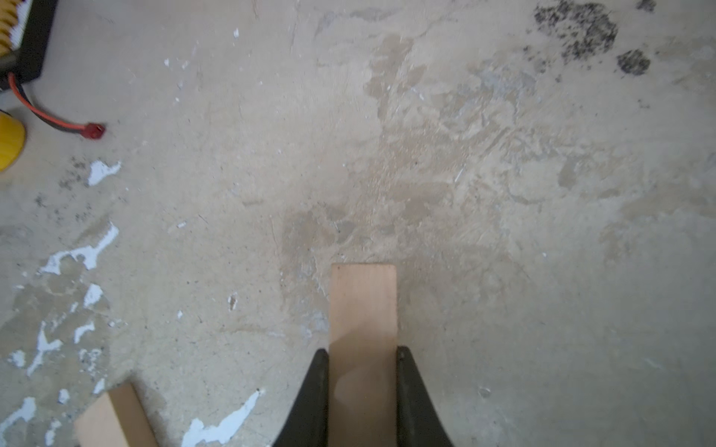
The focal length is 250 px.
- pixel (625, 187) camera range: 14.7 cm
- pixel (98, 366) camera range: 16.7 cm
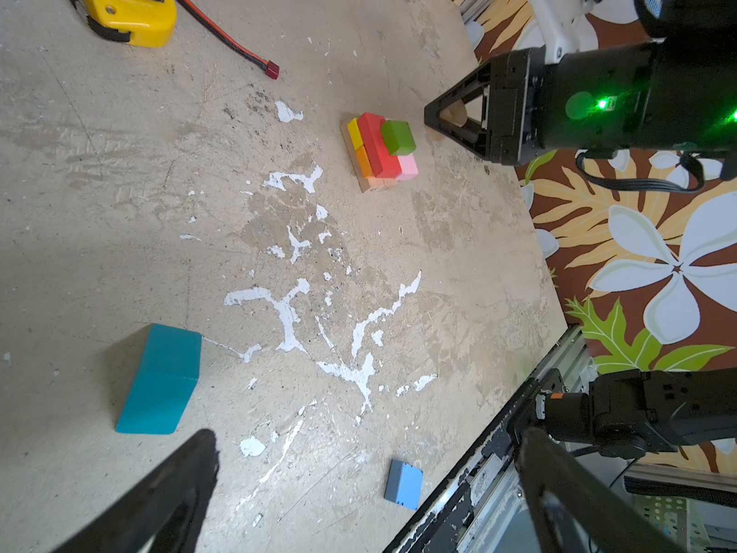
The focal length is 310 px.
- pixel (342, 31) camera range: 39.0 cm
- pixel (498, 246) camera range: 53.5 cm
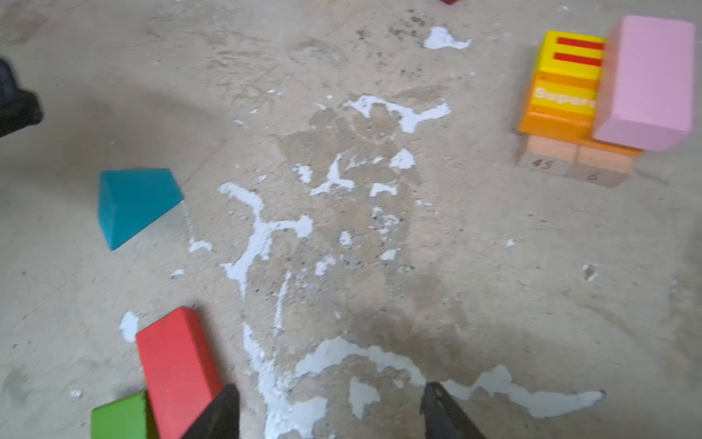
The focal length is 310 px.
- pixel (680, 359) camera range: 14.8 cm
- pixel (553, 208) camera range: 17.8 cm
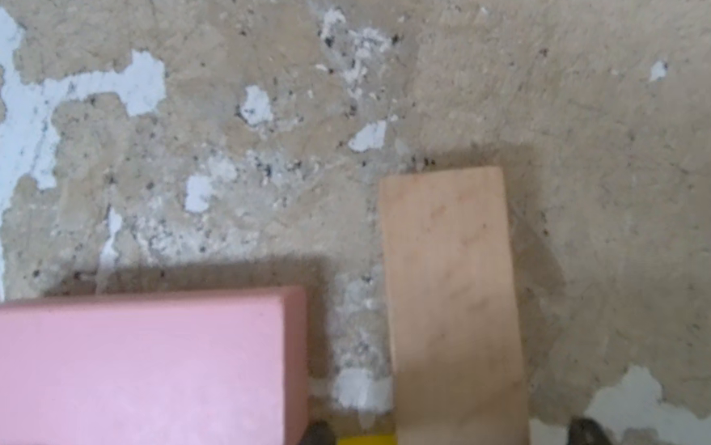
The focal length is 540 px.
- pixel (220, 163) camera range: 12.8 cm
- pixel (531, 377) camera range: 11.5 cm
